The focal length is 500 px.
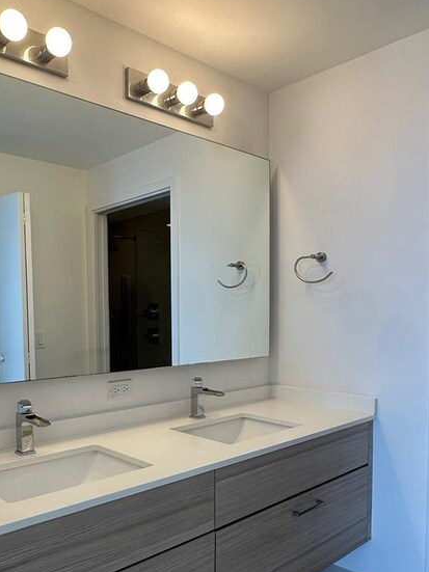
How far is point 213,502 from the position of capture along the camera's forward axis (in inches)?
55.4

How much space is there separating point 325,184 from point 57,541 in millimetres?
1828

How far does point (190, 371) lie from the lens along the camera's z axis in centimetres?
213

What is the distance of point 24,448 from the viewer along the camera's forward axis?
146cm

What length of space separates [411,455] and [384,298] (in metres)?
0.64

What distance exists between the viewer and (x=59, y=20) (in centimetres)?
173

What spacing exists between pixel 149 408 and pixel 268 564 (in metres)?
0.71

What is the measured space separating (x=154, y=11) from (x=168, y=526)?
169 cm

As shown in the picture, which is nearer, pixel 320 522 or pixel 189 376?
pixel 320 522

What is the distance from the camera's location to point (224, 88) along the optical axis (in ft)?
7.65

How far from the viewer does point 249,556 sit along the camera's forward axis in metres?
1.51

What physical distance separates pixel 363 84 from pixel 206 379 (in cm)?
139

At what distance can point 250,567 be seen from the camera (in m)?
1.51

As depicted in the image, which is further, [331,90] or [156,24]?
[331,90]

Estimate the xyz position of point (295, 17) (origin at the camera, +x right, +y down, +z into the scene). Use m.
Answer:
(0.28, -0.94, 1.93)

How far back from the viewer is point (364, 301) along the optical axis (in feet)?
7.12

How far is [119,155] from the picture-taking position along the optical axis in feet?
6.20

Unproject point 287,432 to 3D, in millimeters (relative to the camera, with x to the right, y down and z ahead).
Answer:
(260, 526, 1767)

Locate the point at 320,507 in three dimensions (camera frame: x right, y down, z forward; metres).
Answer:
(0.39, 0.82, 1.80)

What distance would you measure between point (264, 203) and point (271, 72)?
0.56 m
